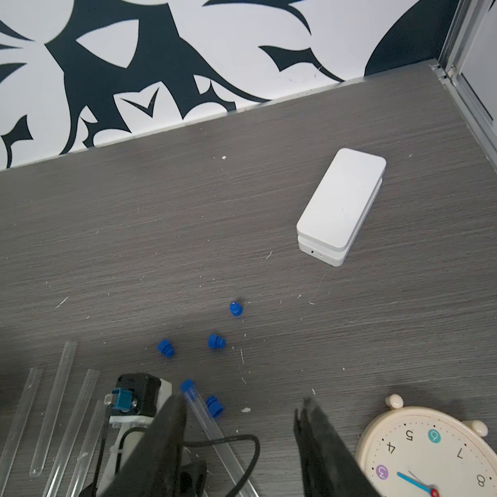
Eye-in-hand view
What distance along the pointing axis separates the jaws from the white box near <336, 209>? No need to be exact. Answer in a sentence.
Depth-wise, along the approach, the white box near <336, 209> lies in front of the fingers by 11 in.
If I'm the end effector, what's the offset to the cream clock near <422, 454> from my fingertips? No need to be exact. Answer in a sentence.
For the tool tip to get to the cream clock near <422, 454>, move it 6 in to the right, 7 in down and 4 in forward.
Align with the white box near <336, 209>: left or right? Answer in a sentence.
In the photo, the white box near <336, 209> is found to the right of the gripper.
How far is the test tube near <193, 397> from my fingertips? No need to be exact. Answer in a sentence.
The test tube near <193, 397> sits 11 in from the gripper's fingertips.
